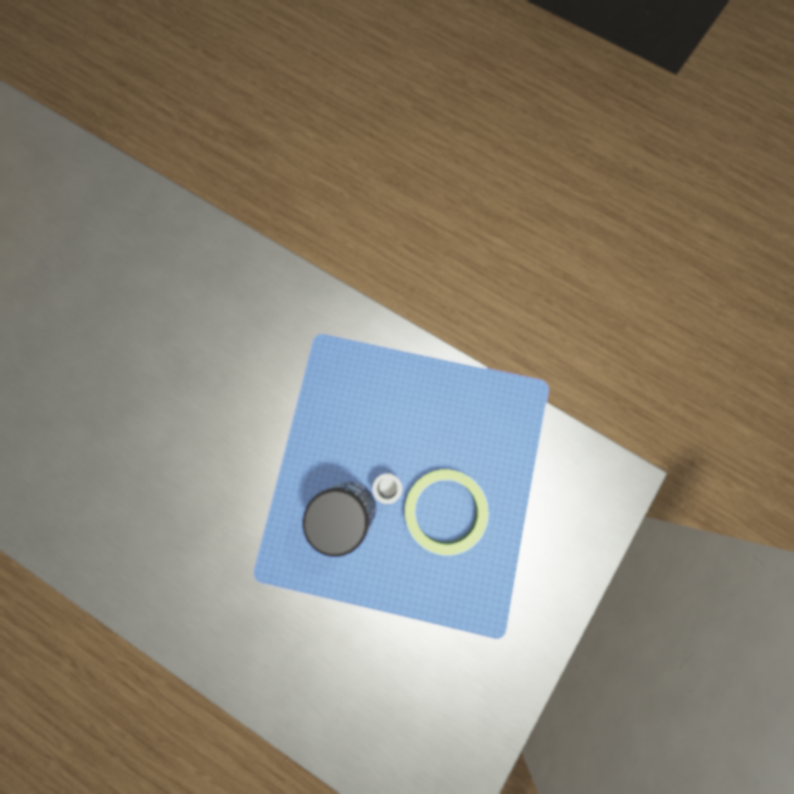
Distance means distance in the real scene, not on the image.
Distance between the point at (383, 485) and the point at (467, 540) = 11.9 cm
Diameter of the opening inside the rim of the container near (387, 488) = 2.4 cm
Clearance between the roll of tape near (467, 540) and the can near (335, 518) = 3.6 cm
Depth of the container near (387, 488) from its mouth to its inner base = 4.2 cm
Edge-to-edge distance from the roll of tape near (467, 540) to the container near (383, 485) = 1.0 cm
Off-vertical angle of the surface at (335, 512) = 90°
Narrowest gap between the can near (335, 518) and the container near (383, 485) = 0.6 cm
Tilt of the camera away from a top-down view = 8°
